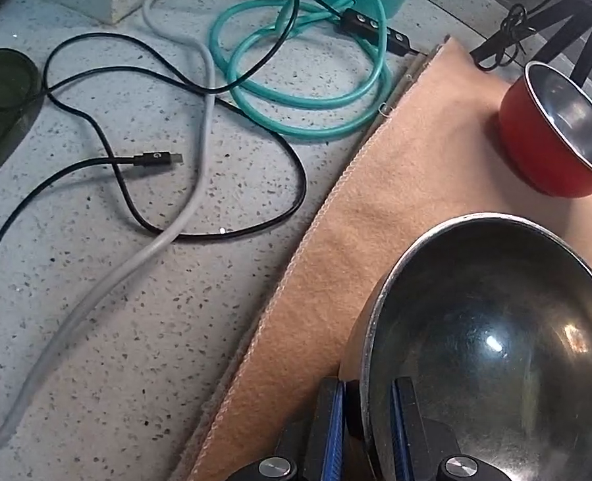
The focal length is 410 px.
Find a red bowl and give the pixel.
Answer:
[567,131]

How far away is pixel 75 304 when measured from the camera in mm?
187

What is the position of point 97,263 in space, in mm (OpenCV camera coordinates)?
(-108, 10, 199)

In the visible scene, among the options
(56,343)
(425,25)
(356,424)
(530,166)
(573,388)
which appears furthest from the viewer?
(425,25)

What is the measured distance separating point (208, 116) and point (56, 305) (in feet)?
0.468

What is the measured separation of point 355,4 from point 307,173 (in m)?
0.201

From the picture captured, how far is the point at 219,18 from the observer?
0.292 m

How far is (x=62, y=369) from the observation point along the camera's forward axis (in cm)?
17.2

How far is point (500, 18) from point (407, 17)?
11.8 centimetres

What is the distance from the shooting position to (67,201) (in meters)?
0.208

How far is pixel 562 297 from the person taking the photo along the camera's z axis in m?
0.160

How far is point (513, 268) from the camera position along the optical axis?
163mm

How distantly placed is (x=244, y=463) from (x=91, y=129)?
211mm

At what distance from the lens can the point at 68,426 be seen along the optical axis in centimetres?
16.1

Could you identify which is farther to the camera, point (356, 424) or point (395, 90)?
point (395, 90)

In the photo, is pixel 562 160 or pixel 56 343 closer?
pixel 56 343

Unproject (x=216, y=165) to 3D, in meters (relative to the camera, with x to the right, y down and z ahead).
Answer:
(-0.049, -0.046, 0.241)

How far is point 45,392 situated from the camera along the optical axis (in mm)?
165

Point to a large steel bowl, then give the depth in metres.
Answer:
(508, 348), 0.161 metres
